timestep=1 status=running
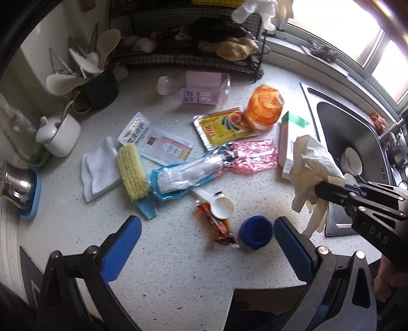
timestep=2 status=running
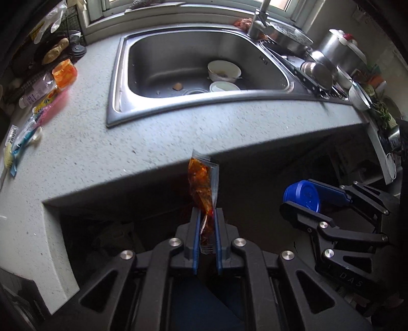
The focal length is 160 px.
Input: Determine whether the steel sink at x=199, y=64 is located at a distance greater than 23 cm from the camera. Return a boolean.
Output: true
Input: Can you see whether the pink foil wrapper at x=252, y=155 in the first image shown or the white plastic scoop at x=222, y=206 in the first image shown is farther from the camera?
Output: the pink foil wrapper
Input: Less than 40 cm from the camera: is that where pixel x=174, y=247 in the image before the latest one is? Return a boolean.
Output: true
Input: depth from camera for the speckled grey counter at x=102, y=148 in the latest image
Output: 18.9 cm
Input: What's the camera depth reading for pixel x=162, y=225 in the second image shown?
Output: 83.2 cm
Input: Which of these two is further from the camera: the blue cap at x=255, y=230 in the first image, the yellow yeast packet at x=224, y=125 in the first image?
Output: the yellow yeast packet
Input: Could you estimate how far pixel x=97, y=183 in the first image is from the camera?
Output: 19.9 cm
